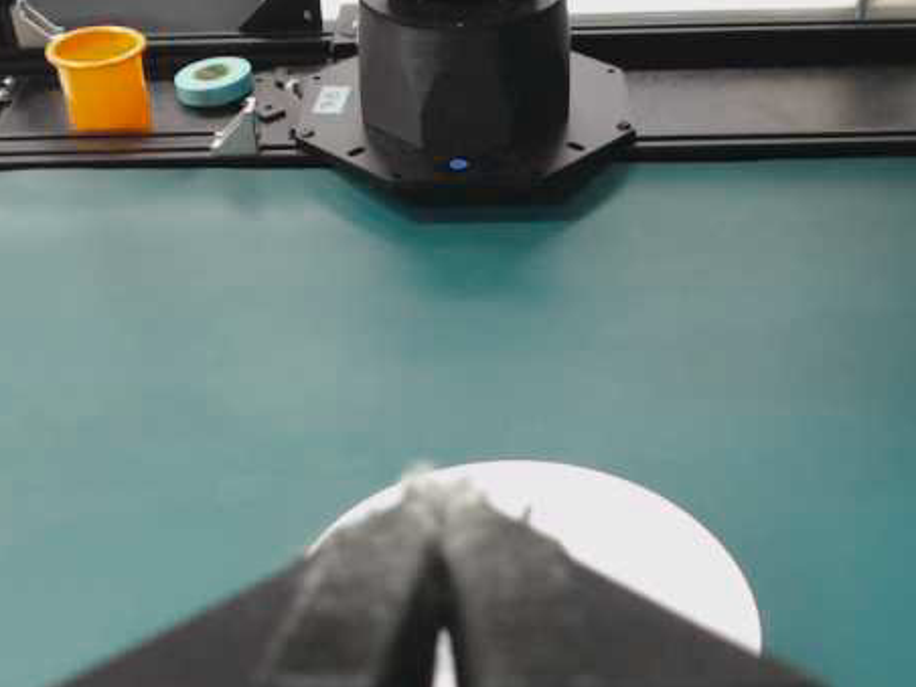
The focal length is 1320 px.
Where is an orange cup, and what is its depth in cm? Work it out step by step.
Position in the image: (102, 75)
Edges: (59, 85), (146, 78)
Span in the image = √((146 - 59)² + (85 - 78)²) = 87 px
Physical span ≈ 5.4 cm
Distance from the camera = focal length × physical span / span in the image = 1320 × 5.4 / 87 = 81.9 cm
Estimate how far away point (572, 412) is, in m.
0.612
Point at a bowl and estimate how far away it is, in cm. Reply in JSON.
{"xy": [667, 550], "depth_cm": 45.9}
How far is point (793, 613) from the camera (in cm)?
51.1
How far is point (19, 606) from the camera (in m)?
0.520
